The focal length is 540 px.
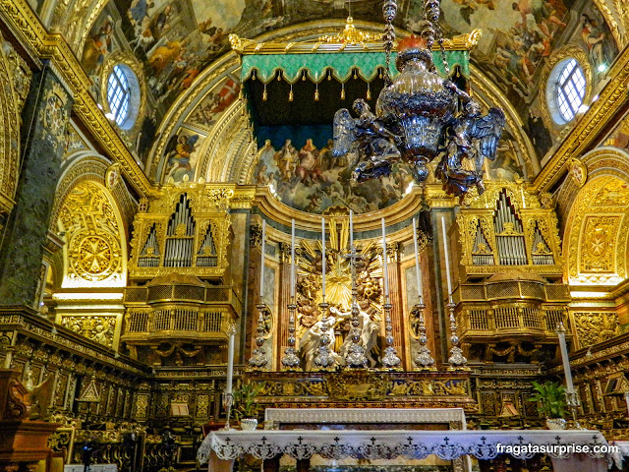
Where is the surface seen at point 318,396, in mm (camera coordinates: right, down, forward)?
(58, 2101, 7035)

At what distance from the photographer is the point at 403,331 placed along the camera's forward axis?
45.6 ft

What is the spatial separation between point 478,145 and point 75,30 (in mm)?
7571

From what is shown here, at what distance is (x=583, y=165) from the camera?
36.9 ft

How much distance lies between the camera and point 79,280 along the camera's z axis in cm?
1247

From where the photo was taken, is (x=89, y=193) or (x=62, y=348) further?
(x=89, y=193)

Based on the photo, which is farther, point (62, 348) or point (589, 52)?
point (589, 52)

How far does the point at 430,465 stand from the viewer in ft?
24.5

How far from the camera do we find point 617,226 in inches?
476

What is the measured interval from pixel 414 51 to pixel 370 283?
9.34 metres

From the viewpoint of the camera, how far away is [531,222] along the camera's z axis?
12.4 metres

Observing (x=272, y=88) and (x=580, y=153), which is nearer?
(x=272, y=88)

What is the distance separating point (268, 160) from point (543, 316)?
26.6 ft

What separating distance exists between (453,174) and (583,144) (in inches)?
254

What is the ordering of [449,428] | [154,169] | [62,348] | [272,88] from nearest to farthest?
[449,428] < [62,348] < [272,88] < [154,169]

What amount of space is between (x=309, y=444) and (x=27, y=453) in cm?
247

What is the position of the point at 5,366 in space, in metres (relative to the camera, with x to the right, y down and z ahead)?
(-3.86, 1.62, 6.71)

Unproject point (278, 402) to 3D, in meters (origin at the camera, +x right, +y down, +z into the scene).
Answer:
(-0.46, 2.16, 6.97)

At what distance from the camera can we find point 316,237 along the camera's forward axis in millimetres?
15570

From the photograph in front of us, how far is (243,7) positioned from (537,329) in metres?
10.3

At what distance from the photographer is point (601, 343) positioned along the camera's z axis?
354 inches

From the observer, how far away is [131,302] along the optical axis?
38.9 ft

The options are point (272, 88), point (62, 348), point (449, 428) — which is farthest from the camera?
point (272, 88)
